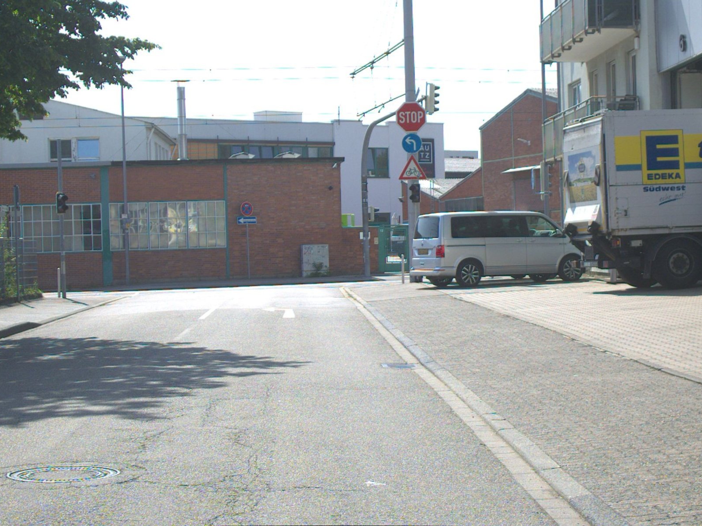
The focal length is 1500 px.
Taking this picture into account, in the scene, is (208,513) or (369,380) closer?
(208,513)

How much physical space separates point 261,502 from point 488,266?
30.5 metres

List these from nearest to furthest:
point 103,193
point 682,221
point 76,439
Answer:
point 76,439 → point 682,221 → point 103,193

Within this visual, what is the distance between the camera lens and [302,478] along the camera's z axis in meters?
9.39

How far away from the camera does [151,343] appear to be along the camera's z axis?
22114mm

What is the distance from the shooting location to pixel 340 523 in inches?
316

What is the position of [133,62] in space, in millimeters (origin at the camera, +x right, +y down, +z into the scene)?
(-3422, -3139, 23557)

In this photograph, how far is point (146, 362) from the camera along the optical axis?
1855 cm

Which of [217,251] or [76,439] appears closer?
[76,439]

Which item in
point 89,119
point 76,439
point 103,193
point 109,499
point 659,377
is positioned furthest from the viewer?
point 89,119

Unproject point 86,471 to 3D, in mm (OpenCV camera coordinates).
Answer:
(-1703, 1336, 9657)

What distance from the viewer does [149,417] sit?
1264 centimetres

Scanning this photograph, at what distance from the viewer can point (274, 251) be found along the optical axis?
210 feet

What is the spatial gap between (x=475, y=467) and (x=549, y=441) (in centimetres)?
109

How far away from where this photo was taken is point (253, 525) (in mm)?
7924

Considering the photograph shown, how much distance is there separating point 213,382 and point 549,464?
6627mm

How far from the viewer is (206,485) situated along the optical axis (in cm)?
913

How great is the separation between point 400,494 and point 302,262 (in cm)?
5545

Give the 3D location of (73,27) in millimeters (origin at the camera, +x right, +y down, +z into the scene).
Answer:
(-4371, -3692, 23584)

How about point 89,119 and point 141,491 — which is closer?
point 141,491

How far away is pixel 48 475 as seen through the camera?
9.72 meters

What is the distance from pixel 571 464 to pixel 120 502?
299 cm

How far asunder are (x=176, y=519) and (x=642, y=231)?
23.2 metres
